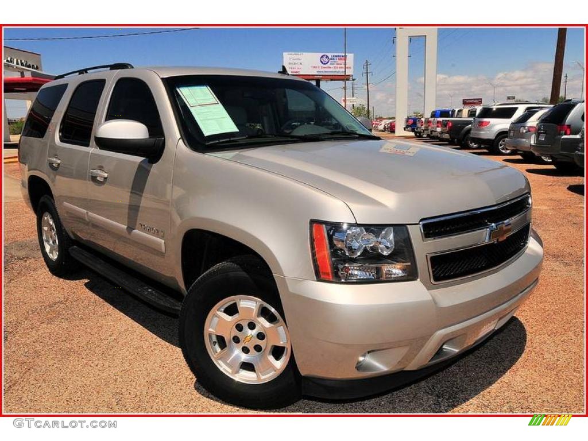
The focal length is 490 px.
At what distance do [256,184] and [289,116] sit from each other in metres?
1.38

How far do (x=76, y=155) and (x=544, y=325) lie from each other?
3866mm

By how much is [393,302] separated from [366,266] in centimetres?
19

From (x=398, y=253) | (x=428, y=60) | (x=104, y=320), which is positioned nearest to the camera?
(x=398, y=253)

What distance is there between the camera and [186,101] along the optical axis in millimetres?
3137

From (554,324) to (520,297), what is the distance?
4.03ft

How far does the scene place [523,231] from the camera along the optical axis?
2.86 m

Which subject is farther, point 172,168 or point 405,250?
point 172,168

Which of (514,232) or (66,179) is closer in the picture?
(514,232)

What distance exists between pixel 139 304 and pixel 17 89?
27758mm

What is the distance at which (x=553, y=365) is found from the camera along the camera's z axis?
120 inches

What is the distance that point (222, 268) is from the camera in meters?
2.54

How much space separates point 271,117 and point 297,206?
4.86ft

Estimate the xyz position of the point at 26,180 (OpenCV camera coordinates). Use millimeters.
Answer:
(-2802, -424, 5094)

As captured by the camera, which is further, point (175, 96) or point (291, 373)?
point (175, 96)

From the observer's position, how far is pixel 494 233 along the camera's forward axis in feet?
8.06

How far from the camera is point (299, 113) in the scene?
12.2 ft

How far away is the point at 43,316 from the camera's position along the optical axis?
13.0 ft

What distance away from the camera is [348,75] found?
62250 millimetres

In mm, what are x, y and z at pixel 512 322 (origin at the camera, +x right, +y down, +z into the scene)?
(1633, 766, 3631)

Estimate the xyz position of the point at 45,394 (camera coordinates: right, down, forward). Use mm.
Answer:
(-1454, 1020, 2844)

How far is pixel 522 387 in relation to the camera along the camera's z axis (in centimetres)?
281

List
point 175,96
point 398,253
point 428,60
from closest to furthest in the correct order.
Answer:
point 398,253 → point 175,96 → point 428,60
